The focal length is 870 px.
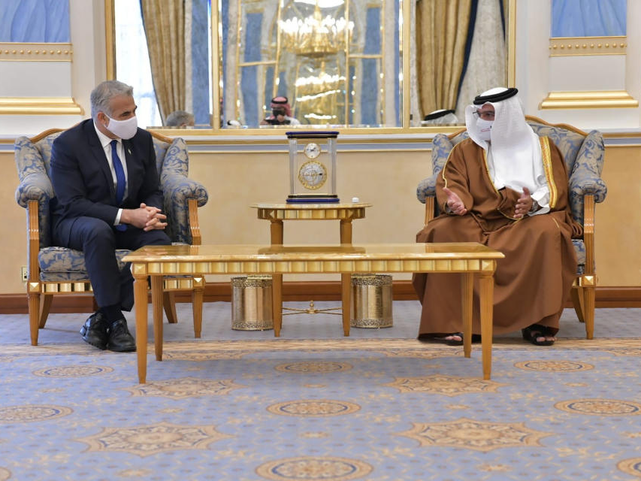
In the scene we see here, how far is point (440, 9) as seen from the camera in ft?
19.2

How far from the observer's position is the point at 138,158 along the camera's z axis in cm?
427

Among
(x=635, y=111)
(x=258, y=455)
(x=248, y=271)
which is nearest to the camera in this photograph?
(x=258, y=455)

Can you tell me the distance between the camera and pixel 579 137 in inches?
183

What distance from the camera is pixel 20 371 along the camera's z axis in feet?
11.1

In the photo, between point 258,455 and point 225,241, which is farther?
point 225,241

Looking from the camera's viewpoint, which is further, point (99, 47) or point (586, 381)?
point (99, 47)

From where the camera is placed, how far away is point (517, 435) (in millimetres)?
2416

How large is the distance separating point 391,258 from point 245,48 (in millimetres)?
3086

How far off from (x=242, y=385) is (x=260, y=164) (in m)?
2.54

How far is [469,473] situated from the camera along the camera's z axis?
209 centimetres

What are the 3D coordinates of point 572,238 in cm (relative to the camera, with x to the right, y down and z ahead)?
(121, -1, 417)

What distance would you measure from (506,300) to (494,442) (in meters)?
1.70

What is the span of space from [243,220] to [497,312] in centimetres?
202

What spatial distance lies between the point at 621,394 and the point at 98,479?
174cm

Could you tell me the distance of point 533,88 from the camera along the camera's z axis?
5330 mm

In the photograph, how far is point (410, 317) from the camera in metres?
4.90

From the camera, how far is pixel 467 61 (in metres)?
5.83

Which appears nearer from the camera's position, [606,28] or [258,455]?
[258,455]

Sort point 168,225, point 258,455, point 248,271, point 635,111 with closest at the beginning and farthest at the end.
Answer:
point 258,455, point 248,271, point 168,225, point 635,111

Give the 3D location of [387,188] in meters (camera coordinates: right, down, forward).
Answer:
(0.42, -0.33, 5.47)

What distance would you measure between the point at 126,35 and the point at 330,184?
6.35ft

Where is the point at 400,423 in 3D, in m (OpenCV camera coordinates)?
(0.24, 0.54, 2.56)
